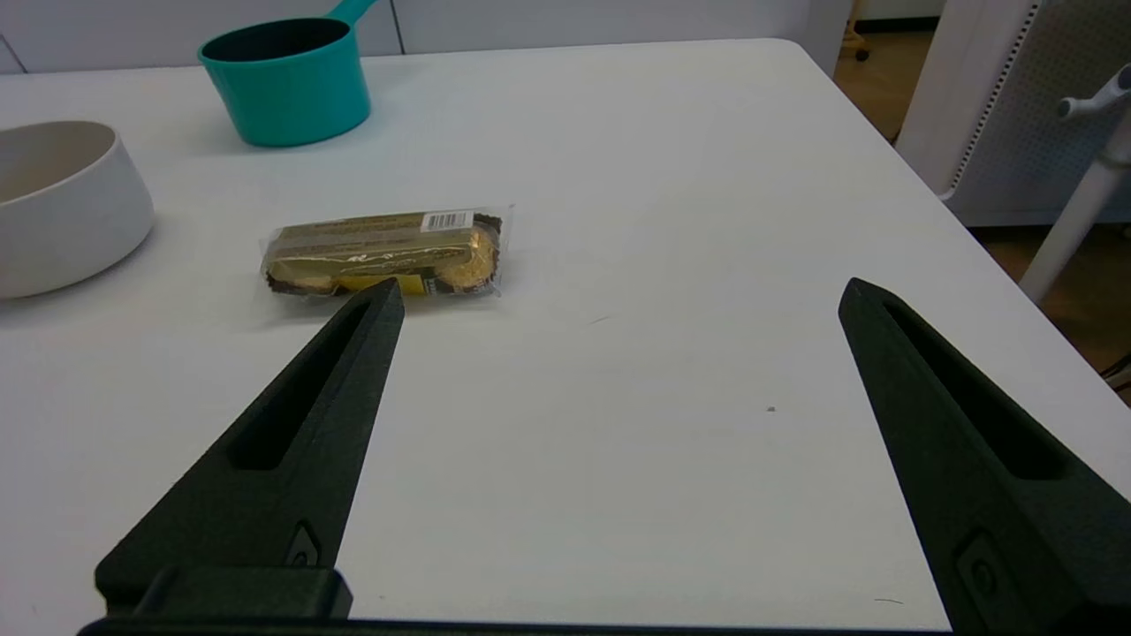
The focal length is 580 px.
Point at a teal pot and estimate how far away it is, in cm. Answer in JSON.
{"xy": [287, 79], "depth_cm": 40.6}
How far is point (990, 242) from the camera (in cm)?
148.6
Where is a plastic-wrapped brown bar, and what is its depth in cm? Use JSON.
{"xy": [385, 252], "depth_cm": 27.8}
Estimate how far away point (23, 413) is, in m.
0.247
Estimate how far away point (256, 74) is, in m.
0.398
